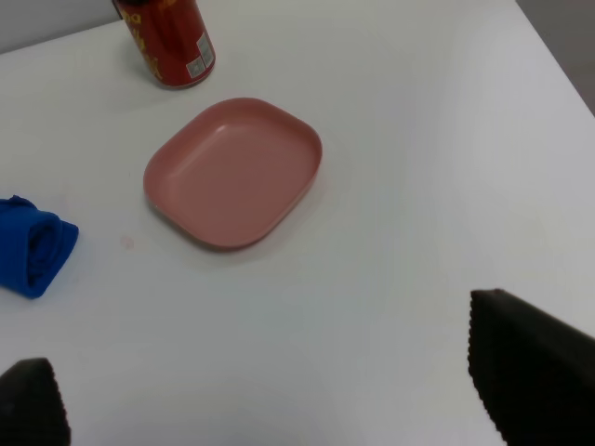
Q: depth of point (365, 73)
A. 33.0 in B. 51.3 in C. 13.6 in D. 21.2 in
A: D
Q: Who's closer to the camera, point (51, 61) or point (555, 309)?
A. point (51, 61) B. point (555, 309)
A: B
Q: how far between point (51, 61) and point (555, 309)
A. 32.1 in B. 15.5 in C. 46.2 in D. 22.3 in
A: D
